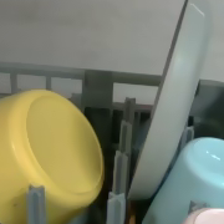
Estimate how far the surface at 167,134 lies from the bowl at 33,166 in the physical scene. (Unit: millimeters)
~95 mm.
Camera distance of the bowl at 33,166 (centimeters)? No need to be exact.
~27 cm.
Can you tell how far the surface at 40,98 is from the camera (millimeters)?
~309 mm.
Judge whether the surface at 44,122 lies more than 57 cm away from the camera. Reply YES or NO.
NO.
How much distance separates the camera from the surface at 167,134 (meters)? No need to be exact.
~0.28 m.
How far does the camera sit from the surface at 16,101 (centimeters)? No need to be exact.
~29 cm.
